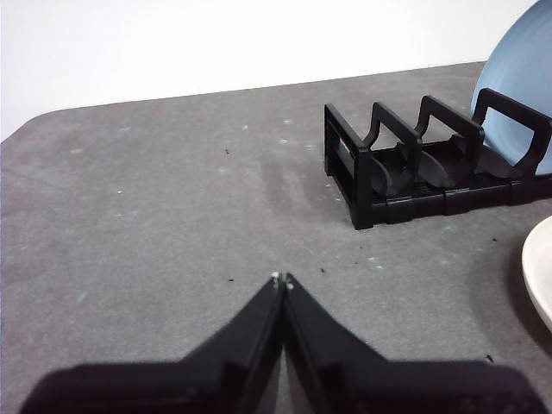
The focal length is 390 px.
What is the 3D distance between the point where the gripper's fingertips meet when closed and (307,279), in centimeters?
17.1

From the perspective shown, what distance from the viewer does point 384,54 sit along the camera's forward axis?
767mm

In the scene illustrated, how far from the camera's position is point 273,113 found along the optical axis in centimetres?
62.0

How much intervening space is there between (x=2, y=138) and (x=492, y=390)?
810 mm

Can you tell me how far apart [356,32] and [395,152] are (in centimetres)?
41.0

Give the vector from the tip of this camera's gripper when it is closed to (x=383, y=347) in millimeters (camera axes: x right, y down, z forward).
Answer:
(63, 61, 113)

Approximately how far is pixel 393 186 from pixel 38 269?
31.6 cm

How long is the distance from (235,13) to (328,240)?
0.522 m

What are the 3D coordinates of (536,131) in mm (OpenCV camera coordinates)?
(225, -68, 350)

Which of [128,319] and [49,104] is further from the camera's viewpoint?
[49,104]

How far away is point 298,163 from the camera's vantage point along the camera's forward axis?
469mm

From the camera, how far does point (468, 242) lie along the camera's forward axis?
32.5cm

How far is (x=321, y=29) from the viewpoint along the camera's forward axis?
28.54 inches

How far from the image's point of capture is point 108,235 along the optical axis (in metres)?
0.367

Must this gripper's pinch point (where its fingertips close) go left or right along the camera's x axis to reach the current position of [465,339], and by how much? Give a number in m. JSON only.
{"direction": "right", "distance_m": 0.114}

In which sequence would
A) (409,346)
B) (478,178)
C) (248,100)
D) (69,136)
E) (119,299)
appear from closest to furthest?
(409,346) < (119,299) < (478,178) < (69,136) < (248,100)

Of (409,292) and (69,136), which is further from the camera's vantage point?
(69,136)

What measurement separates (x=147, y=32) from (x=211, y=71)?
123 mm

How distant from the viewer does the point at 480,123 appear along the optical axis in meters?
0.429

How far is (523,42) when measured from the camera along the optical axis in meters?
0.428

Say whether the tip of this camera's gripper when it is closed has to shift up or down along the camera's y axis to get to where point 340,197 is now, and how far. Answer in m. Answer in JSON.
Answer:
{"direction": "up", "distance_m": 0.038}

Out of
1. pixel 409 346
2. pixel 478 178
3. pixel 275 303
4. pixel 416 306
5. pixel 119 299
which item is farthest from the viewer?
pixel 478 178

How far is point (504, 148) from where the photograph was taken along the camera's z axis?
16.66 inches

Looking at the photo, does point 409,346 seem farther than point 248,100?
No

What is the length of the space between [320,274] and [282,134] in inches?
11.33

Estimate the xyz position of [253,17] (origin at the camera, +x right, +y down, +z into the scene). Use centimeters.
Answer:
(-5.2, -33.7, 69.7)

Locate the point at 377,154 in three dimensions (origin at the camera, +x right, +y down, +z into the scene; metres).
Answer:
(0.103, -0.058, 0.427)
